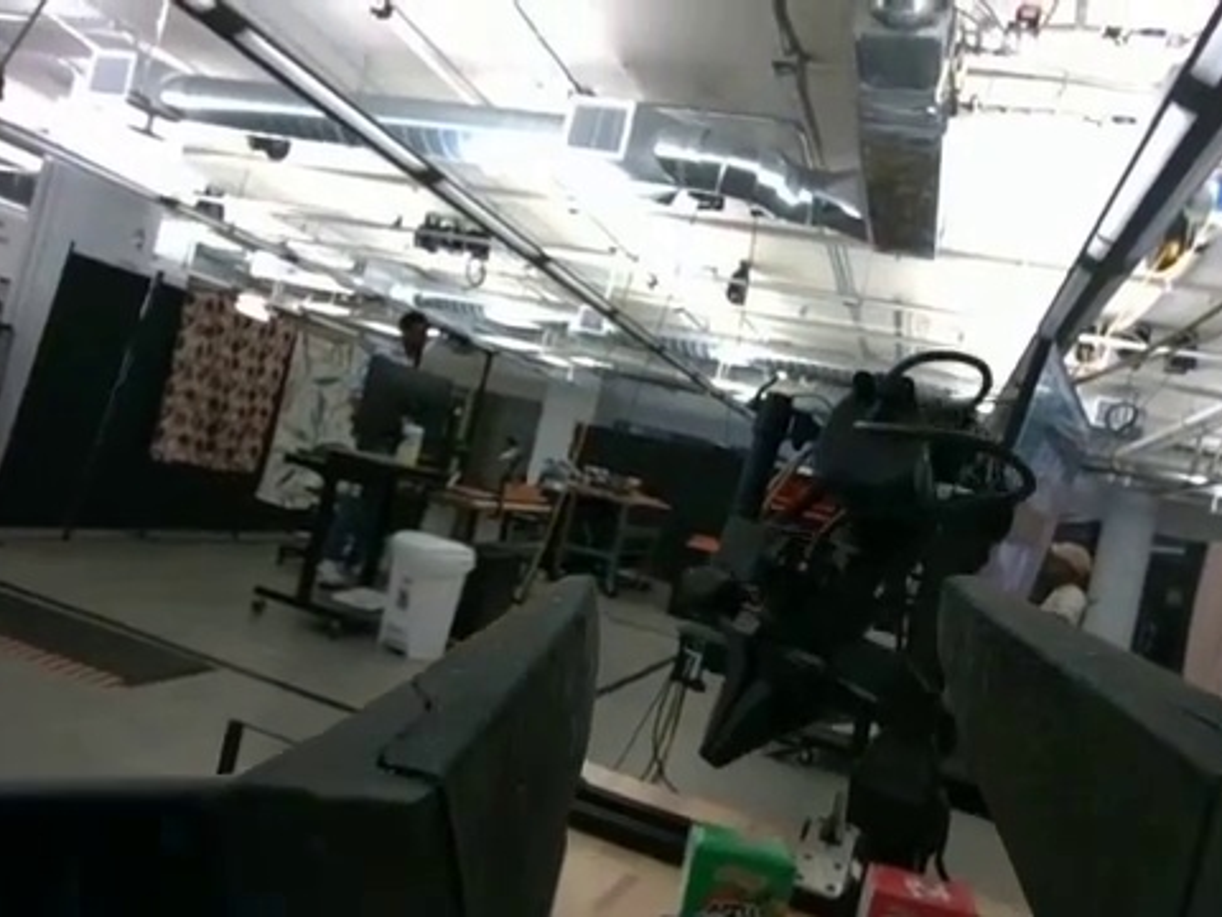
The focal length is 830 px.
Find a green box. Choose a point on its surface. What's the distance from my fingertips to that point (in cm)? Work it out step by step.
Where the fingertips would meet: pixel (773, 610), depth ≈ 11.0 cm
Green box: pixel (737, 867), depth ≈ 55.9 cm
Ahead = object depth - fingertip depth = 55.9 - 11.0 = 44.9 cm
Right of the fingertips ≈ 1.7 cm
Down from the fingertips ≈ 25.3 cm
Straight-line distance = √(ahead² + right² + down²) = √(44.9² + 1.7² + 25.3²) = 51.6 cm
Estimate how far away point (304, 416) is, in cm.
555.6
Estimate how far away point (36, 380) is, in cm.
451.5
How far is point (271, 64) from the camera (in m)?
2.848
